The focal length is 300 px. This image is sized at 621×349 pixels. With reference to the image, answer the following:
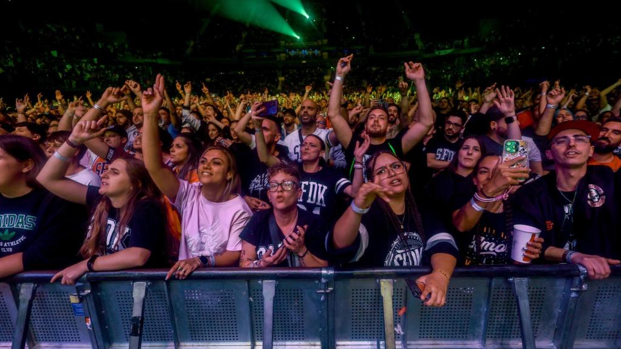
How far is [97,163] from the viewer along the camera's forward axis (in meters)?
3.94

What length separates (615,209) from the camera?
2.21 metres

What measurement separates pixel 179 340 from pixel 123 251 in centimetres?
71

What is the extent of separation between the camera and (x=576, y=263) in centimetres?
187

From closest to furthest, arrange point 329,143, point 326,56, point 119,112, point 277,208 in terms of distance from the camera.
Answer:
point 277,208 → point 329,143 → point 119,112 → point 326,56

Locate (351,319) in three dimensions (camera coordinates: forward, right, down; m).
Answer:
(1.96, 0.26, 0.93)

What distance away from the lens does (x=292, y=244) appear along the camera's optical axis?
6.31 ft

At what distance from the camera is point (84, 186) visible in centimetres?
250

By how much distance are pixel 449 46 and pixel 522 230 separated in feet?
106

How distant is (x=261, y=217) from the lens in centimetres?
233

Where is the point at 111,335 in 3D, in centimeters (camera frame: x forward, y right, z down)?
(205, -134, 109)

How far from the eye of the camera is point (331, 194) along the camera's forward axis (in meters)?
3.23

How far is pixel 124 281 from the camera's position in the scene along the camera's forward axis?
1.93 metres

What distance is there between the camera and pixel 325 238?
2039 mm

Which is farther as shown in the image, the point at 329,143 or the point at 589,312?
the point at 329,143

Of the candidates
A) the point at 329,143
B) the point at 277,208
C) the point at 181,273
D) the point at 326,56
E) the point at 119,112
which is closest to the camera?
the point at 181,273

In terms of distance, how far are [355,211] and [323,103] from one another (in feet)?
32.0

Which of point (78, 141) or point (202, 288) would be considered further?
point (78, 141)

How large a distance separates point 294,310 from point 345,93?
79.9ft

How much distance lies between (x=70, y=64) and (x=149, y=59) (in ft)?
30.7

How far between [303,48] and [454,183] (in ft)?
110

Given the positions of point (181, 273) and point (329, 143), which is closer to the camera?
point (181, 273)

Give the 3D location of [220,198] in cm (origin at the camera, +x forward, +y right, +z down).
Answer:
(258, -76, 20)
